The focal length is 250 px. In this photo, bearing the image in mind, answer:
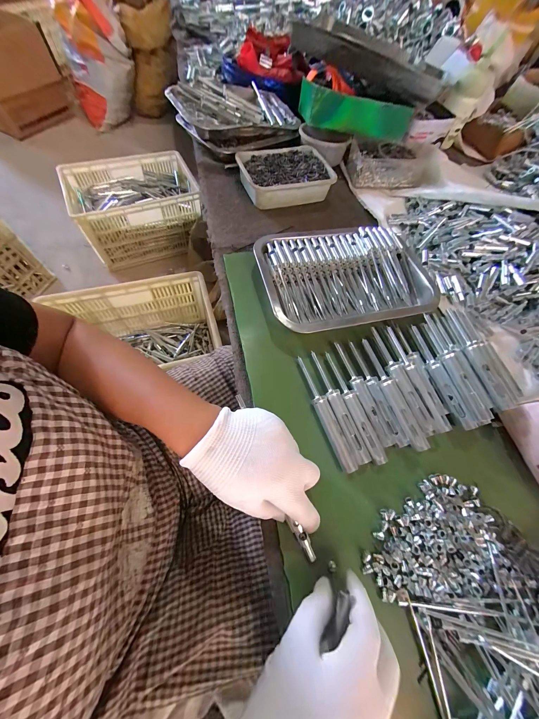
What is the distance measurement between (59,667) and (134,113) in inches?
117.02

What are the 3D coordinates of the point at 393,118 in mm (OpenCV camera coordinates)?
(261, -506, 523)

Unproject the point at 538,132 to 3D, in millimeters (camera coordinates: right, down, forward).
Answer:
(642, -540, 592)

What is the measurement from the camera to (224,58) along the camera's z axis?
0.594 meters

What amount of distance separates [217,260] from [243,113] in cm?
40.9

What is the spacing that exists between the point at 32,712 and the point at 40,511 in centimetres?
8.9

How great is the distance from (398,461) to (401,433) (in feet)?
0.110

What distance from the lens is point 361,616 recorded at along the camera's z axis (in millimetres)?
190

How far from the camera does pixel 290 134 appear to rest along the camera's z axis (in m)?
0.540

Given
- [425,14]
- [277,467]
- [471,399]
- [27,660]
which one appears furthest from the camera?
[425,14]

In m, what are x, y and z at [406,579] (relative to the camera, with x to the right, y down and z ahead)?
(0.134, 0.214, 0.242)

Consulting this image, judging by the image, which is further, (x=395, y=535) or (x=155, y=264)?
(x=155, y=264)

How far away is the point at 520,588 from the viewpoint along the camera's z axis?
245 millimetres

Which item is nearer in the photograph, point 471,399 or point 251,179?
point 471,399

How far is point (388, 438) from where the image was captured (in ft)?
0.966

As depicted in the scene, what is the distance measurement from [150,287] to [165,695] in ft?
2.667

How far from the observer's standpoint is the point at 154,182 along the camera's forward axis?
40.51 inches

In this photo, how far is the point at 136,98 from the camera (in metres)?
1.817

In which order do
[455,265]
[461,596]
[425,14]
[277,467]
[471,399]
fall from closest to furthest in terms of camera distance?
1. [277,467]
2. [461,596]
3. [471,399]
4. [455,265]
5. [425,14]

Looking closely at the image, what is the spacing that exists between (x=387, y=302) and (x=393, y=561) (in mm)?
338

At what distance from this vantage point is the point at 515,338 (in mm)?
381

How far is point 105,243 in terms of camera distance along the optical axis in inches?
37.03

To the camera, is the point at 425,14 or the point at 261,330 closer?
the point at 261,330
